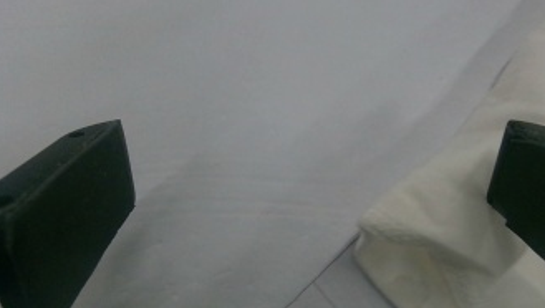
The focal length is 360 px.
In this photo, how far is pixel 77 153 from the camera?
0.069 m

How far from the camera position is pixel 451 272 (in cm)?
8.8

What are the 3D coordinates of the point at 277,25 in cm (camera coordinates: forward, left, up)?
(13.7, -0.2, 4.8)

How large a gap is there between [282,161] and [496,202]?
0.209 ft

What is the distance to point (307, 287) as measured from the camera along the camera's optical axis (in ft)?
0.356

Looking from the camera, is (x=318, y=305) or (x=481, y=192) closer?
(x=481, y=192)

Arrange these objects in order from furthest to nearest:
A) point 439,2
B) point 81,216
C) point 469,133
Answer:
point 439,2 → point 469,133 → point 81,216

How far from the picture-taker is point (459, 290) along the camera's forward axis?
0.285 ft

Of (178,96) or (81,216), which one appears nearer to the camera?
(81,216)

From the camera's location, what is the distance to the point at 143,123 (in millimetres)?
123

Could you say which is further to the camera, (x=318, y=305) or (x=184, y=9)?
(x=184, y=9)

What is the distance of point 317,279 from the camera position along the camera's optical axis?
0.359ft

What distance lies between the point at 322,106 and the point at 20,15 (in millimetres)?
113

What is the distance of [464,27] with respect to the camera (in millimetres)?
143

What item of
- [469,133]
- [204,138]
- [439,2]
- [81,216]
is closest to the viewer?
[81,216]

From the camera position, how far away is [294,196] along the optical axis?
0.118 metres

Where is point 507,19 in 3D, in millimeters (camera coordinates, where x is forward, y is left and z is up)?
(147, -98, 56)

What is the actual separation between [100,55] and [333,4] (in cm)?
8.9

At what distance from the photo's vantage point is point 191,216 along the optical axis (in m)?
0.114

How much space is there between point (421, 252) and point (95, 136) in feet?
0.270

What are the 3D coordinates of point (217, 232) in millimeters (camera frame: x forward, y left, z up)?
(112, 17, -25)

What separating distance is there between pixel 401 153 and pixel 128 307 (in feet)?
0.325

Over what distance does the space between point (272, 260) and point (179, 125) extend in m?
0.055
